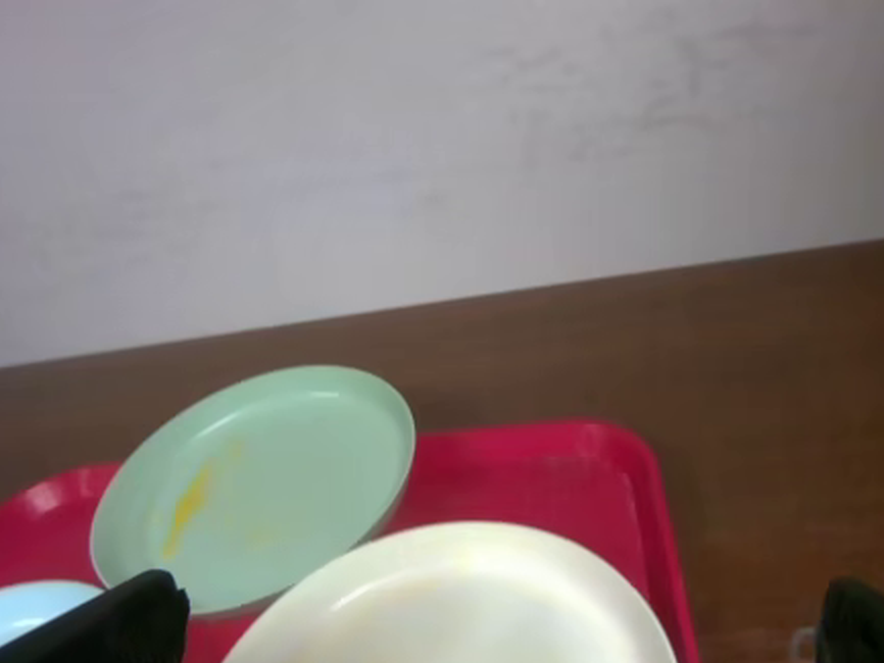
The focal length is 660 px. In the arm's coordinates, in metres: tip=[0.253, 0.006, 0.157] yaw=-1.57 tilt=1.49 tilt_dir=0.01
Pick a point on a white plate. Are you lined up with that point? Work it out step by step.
White plate: at (464, 633)
Where the gripper would land, going straight down: below the picture
Gap right in the picture: about -0.043 m
Gap up in the picture: about 0.129 m
Picture right, in the arm's axes = (cos(yaw), sin(yaw)) = (cos(-1.57), sin(-1.57)) = (0.001, -1.000)
Picture up, in the arm's axes = (-sin(yaw), cos(yaw)) = (1.000, 0.001)
Move = gap right * picture right + gap up * picture up = -0.043 * (0.001, -1.000) + 0.129 * (1.000, 0.001) = (0.129, 0.043) m
New position = tip + move = (0.253, 0.006) + (0.129, 0.043) = (0.382, 0.049) m
Distance to move = sqrt(0.129^2 + 0.043^2) = 0.136 m
Lined up (within 0.02 m)? 0.136 >= 0.02, so no
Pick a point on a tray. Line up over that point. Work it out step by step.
Tray: at (564, 480)
Where the gripper would land, going straight down: below the picture
Gap right in the picture: about 0.009 m
Gap up in the picture: about 0.230 m
Picture right, in the arm's axes = (cos(yaw), sin(yaw)) = (cos(-1.57), sin(-1.57)) = (0.001, -1.000)
Picture up, in the arm's axes = (-sin(yaw), cos(yaw)) = (1.000, 0.001)
Move = gap right * picture right + gap up * picture up = 0.009 * (0.001, -1.000) + 0.230 * (1.000, 0.001) = (0.230, -0.009) m
New position = tip + move = (0.253, 0.006) + (0.230, -0.009) = (0.483, -0.003) m
Distance to move = sqrt(0.230^2 + (-0.009)^2) = 0.230 m
Already lined up (within 0.02 m)? 0.230 >= 0.02, so no
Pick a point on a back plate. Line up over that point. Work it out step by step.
Back plate: at (260, 480)
Where the gripper would land, going straight down: below the picture
Gap right in the picture: about -0.174 m
Gap up in the picture: about 0.250 m
Picture right, in the arm's axes = (cos(yaw), sin(yaw)) = (cos(-1.57), sin(-1.57)) = (0.001, -1.000)
Picture up, in the arm's axes = (-sin(yaw), cos(yaw)) = (1.000, 0.001)
Move = gap right * picture right + gap up * picture up = -0.174 * (0.001, -1.000) + 0.250 * (1.000, 0.001) = (0.250, 0.174) m
New position = tip + move = (0.253, 0.006) + (0.250, 0.174) = (0.503, 0.180) m
Distance to move = sqrt(0.250^2 + 0.174^2) = 0.305 m
Already lined up (within 0.02 m)? 0.305 >= 0.02, so no
